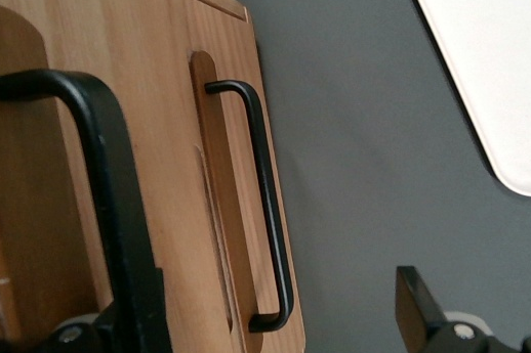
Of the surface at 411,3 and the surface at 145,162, the surface at 145,162 is higher.
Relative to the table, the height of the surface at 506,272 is 0.000m.
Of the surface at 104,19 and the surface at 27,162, the surface at 104,19 is lower.
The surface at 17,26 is 0.261m above the table.
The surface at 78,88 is 0.276m above the table.
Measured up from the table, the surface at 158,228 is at 0.209m.
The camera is 0.366m above the table.
